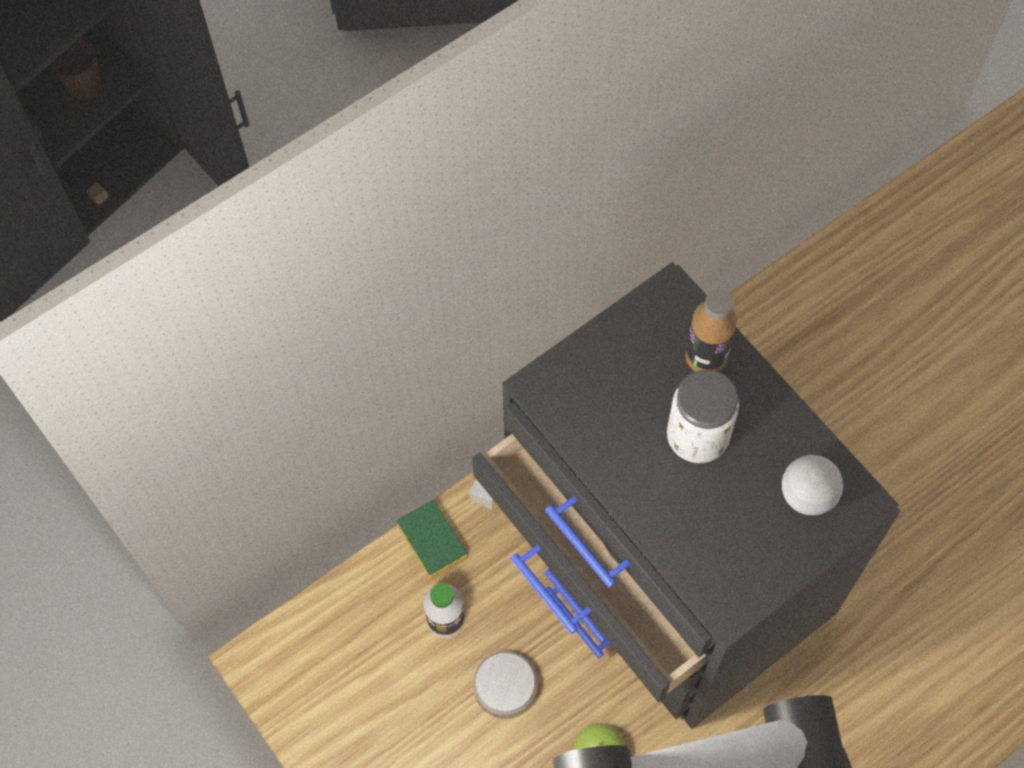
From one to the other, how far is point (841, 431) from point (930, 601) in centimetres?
27.0

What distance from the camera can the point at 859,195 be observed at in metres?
3.360

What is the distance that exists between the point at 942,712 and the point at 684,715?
344mm

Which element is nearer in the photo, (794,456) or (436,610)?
(794,456)

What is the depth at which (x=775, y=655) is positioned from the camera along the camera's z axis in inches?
85.71

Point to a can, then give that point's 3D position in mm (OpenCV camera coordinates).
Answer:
[505,684], at (-9, 396, 2200)

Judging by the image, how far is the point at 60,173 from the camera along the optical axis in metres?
3.298

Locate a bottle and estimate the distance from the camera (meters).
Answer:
[444,610], 2.171 meters

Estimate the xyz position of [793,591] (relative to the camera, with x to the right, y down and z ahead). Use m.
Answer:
(0.311, 0.229, 1.842)

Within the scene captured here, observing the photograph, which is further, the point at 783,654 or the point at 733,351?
the point at 783,654

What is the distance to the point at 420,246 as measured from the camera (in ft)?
7.666

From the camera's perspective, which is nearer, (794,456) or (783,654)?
(794,456)

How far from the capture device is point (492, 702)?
2190mm

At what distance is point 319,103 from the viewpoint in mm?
3460

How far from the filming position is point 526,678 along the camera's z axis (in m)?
2.203

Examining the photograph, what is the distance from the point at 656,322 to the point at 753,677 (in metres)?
0.538

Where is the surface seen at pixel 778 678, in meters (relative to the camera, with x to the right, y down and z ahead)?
(0.357, 0.395, 2.234)

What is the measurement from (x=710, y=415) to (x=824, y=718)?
0.342 metres

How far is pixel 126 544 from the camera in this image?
2.492m
